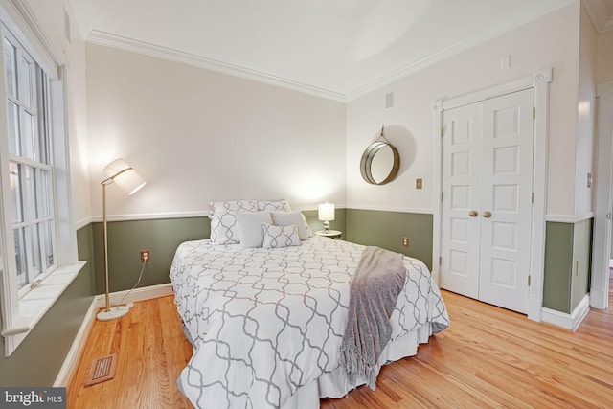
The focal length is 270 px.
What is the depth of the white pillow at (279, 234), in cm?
259.6
